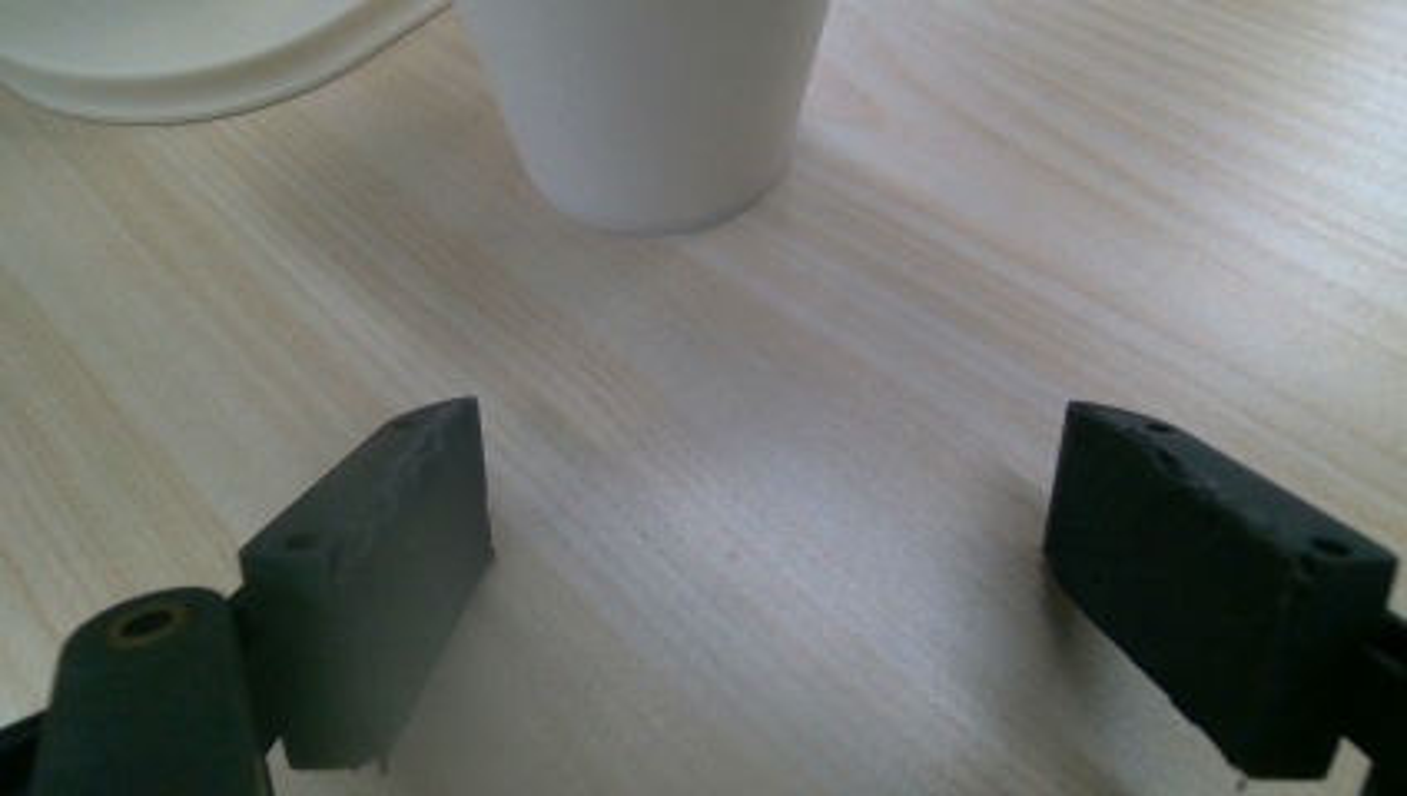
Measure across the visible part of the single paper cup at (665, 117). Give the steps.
True size ≈ 5.2 cm
Edges: (502, 117), (798, 117)
Size in the image = 798 − 502 = 296 px
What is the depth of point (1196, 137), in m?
0.150
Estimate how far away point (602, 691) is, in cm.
9.7
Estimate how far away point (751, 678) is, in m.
0.098
